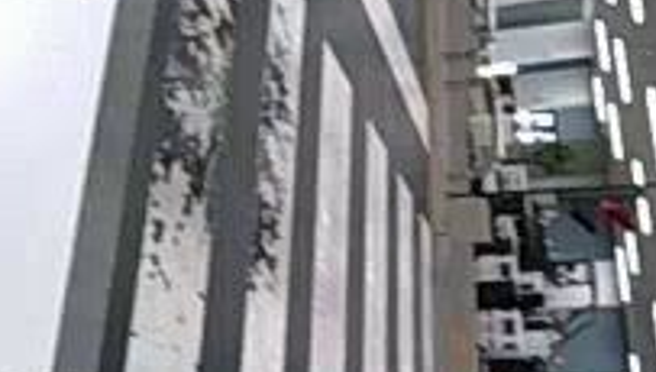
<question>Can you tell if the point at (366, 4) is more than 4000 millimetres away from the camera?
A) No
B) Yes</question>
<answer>B</answer>
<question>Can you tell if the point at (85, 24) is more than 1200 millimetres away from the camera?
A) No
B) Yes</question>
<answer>A</answer>
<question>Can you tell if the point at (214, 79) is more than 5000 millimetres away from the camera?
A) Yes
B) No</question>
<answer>B</answer>
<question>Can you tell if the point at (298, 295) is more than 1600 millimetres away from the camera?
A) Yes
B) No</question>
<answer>A</answer>
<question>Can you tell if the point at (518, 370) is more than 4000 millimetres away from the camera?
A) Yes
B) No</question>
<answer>A</answer>
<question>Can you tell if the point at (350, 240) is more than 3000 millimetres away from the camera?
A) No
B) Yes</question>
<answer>B</answer>
